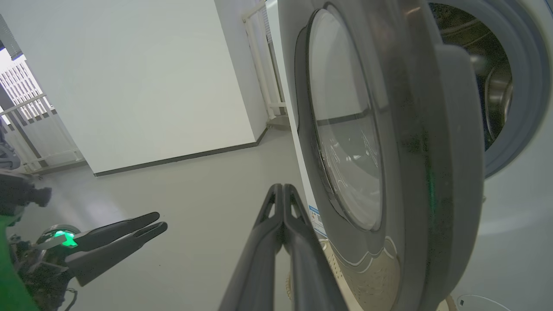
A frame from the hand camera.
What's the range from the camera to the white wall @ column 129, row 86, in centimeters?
157.0 cm
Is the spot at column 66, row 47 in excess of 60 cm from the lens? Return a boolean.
true
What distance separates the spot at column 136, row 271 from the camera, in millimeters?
761 mm
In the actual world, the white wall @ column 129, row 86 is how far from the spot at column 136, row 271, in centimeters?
139.4 cm
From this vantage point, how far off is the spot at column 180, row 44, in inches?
56.5 in
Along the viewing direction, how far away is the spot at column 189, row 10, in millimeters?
1361 mm
